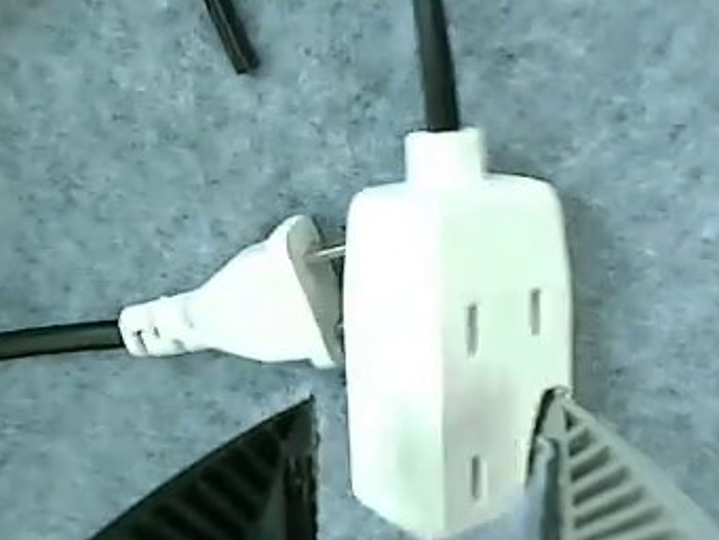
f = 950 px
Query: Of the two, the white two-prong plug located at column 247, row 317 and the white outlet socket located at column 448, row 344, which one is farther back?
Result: white two-prong plug
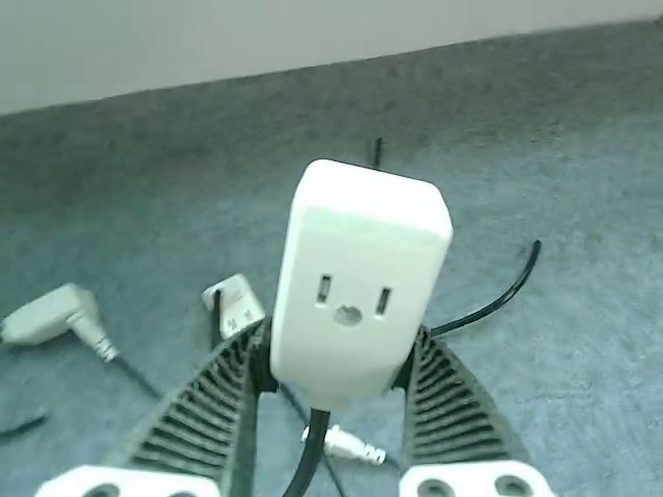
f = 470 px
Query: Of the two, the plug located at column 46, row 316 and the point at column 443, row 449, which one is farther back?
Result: plug located at column 46, row 316
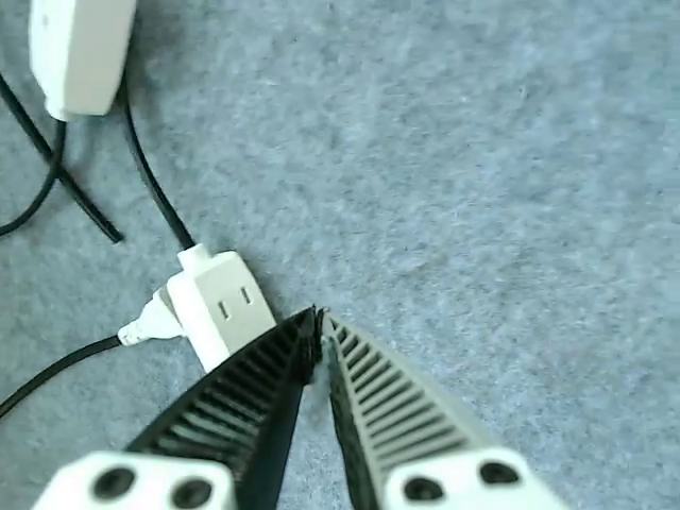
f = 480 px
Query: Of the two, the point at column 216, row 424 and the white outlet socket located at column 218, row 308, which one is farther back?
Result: white outlet socket located at column 218, row 308
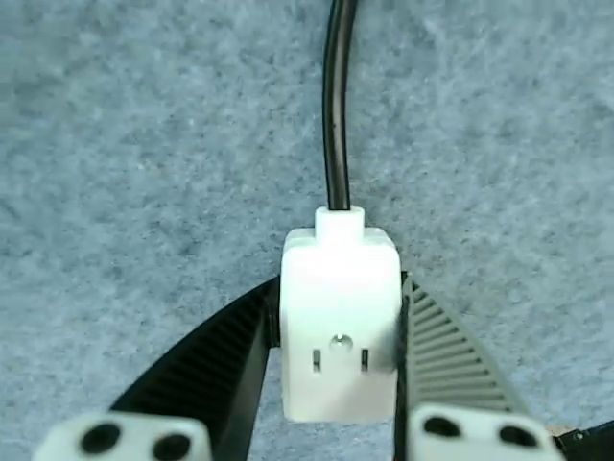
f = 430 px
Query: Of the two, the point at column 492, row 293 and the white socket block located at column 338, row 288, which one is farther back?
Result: point at column 492, row 293
